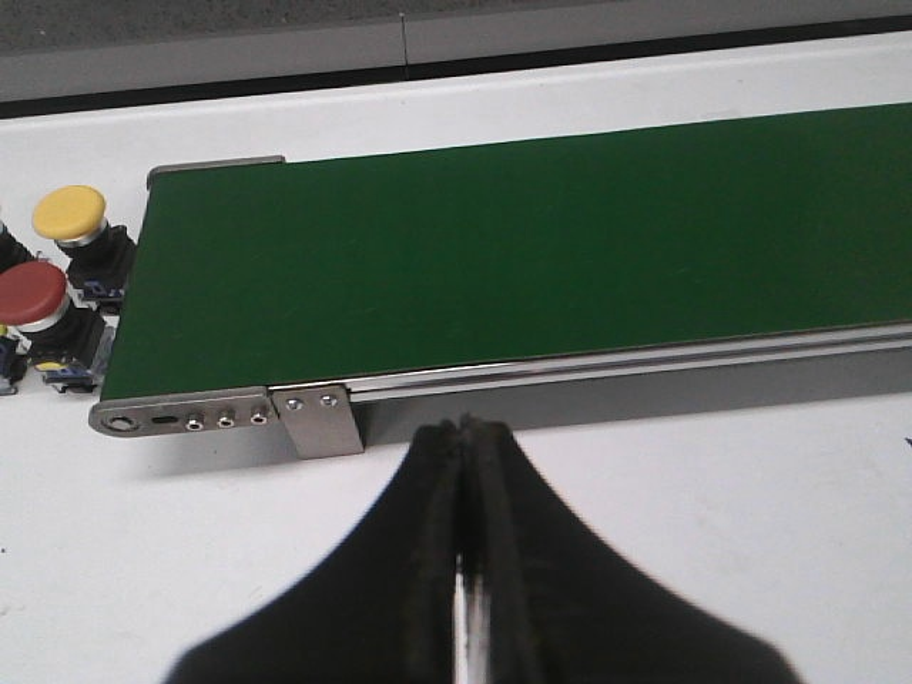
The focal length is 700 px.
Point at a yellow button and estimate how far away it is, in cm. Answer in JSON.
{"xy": [71, 213], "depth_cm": 37.6}
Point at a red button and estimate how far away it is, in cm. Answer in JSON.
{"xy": [33, 285], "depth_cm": 34.6}
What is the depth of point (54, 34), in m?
0.50
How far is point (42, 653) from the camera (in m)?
0.32
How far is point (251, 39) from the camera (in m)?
0.52
